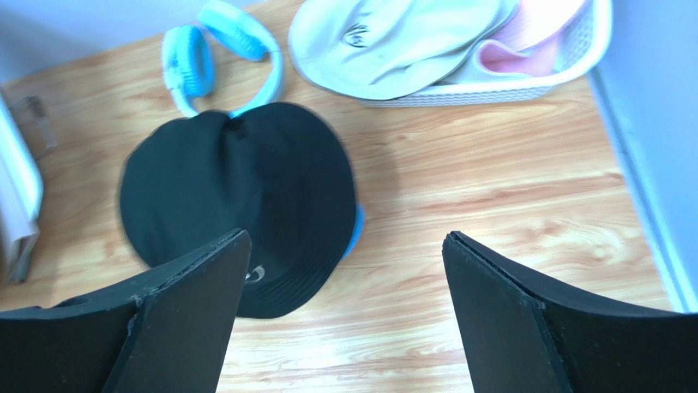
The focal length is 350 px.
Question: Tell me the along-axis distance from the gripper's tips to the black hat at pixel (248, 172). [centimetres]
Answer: 11.7 cm

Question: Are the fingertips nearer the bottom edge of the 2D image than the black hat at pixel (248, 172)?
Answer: yes

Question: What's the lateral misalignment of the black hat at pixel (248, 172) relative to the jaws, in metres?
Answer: left by 0.079 m

